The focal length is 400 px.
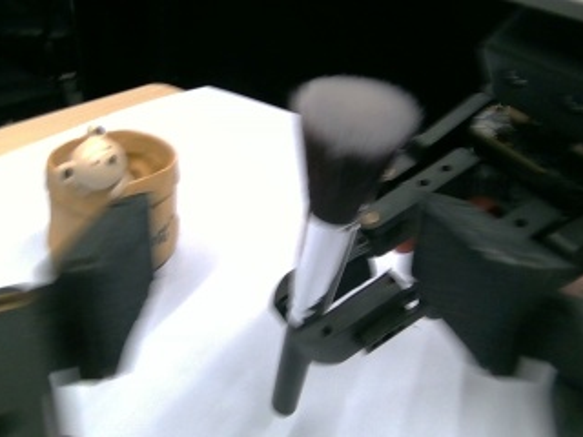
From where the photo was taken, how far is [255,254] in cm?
30.1

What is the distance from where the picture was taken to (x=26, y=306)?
6.7cm

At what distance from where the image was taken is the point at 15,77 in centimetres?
107.7

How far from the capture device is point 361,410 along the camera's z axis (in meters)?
0.215

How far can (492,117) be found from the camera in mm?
159

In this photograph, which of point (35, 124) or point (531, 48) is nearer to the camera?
point (531, 48)

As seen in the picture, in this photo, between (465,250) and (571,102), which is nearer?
(465,250)

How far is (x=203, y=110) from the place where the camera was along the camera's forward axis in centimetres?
50.8

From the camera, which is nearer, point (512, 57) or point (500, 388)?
point (512, 57)

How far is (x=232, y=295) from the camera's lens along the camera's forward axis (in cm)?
26.3

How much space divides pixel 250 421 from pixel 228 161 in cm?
27.1

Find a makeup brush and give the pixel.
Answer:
(323, 237)

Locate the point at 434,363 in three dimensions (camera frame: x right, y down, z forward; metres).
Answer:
(0.087, 0.089, 0.250)

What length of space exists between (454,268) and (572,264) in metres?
0.063

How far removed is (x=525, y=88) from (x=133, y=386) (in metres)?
0.215

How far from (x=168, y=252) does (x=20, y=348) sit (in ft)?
0.696

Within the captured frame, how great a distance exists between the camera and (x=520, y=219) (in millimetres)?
134

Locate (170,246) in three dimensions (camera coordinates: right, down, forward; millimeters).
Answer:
(-84, 20, 269)
